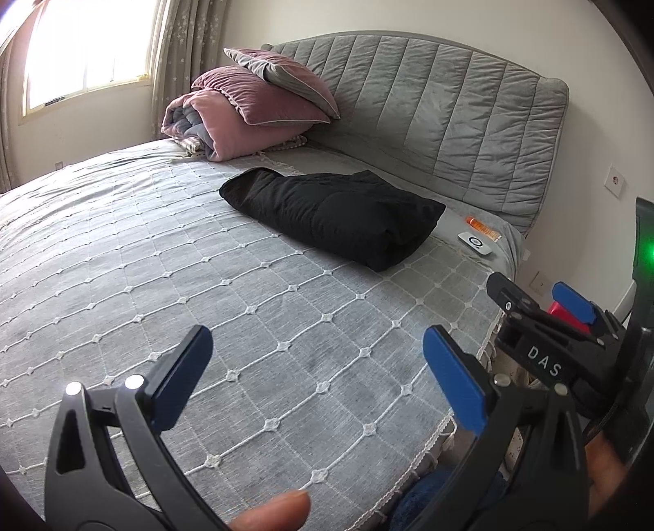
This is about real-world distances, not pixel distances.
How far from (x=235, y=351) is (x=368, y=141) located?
0.936m

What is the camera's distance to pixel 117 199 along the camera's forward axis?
0.535m

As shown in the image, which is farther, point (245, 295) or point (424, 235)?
point (424, 235)

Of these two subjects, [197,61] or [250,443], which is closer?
[250,443]

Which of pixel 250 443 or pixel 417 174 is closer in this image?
pixel 250 443

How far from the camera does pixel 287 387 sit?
0.239 metres

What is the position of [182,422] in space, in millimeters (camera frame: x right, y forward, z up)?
(-131, 181, -161)

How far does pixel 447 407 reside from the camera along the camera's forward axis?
0.752 ft

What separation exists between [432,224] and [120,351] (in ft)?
1.880

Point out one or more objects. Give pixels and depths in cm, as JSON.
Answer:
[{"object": "black padded garment", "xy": [339, 218], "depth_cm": 38.6}, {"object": "grey bedspread", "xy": [204, 294], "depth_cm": 32.7}]

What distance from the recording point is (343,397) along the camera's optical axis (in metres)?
0.238

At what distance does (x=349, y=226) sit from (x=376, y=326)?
0.493 feet

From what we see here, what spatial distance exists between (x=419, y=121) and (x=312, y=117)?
16.60 inches

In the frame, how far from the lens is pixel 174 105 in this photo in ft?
2.826

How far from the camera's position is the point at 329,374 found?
0.259m

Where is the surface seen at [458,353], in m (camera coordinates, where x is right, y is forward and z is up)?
(0.058, 0.086, -0.039)

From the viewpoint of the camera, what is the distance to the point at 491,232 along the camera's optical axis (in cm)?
62.8

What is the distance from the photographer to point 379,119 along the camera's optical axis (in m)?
0.876
